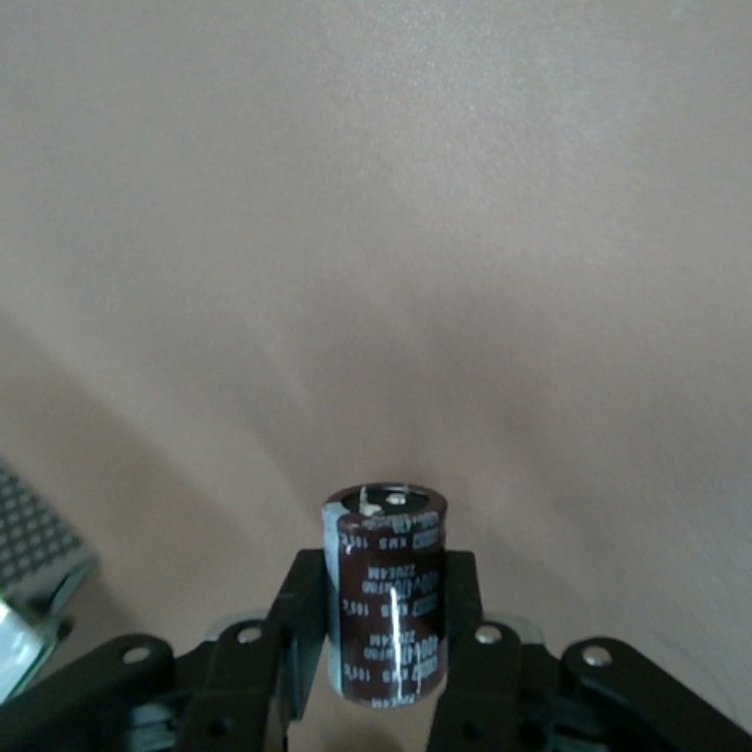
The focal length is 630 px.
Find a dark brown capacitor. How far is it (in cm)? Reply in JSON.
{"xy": [384, 608], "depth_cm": 14.1}
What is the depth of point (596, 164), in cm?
16.5
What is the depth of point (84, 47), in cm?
18.9
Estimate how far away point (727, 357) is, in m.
0.166
